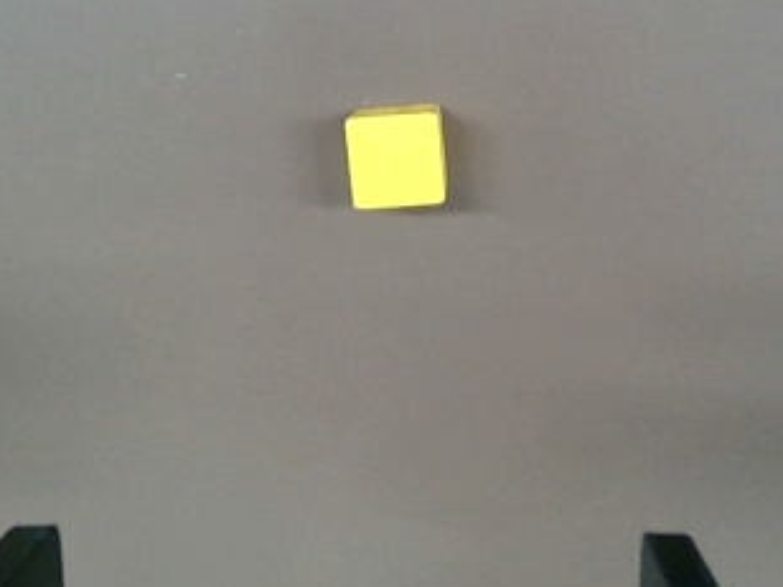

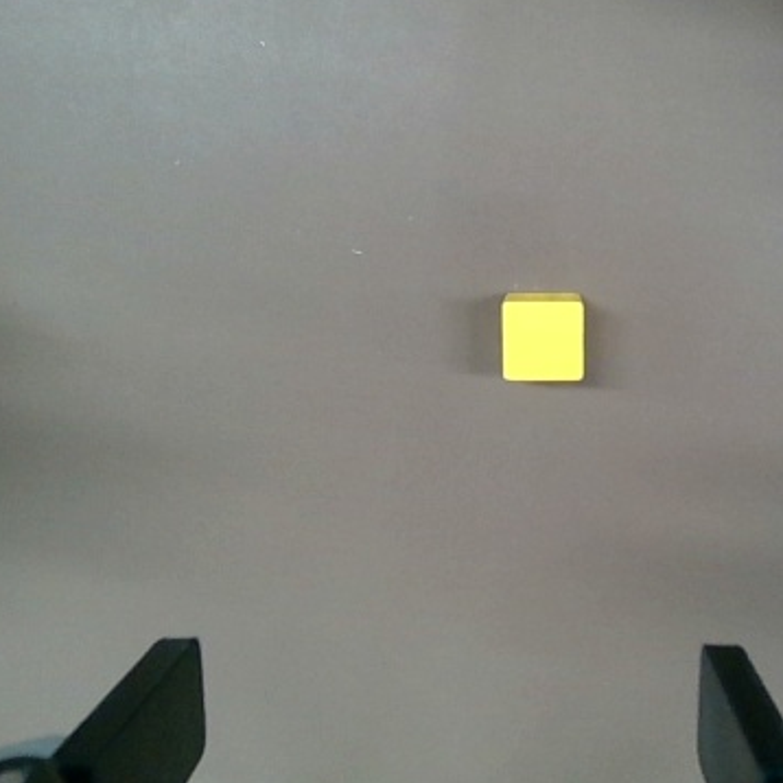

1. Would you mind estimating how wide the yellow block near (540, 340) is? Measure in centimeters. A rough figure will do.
5 cm.
